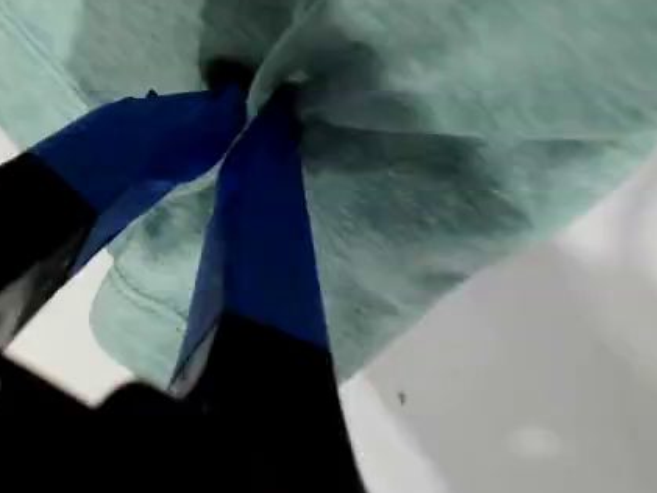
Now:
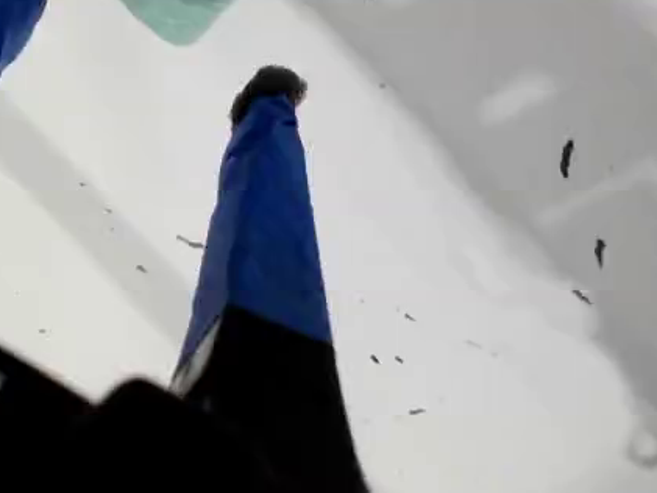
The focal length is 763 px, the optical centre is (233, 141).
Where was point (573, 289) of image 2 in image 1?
out of view
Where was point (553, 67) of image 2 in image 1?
out of view
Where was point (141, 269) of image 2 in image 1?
out of view
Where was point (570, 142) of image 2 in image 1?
out of view
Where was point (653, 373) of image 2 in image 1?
out of view
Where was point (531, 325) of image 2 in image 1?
out of view
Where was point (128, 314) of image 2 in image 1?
out of view
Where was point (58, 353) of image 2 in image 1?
out of view
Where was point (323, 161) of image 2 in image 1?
out of view
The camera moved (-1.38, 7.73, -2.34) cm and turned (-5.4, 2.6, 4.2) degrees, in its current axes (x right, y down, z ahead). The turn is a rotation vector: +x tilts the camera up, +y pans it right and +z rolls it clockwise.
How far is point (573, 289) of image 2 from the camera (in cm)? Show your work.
Same point in image 1: out of view, so can't triangulate
Depth ≈ 20.1 cm
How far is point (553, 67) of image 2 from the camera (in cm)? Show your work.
Same point in image 1: out of view, so can't triangulate
Depth ≈ 17.0 cm
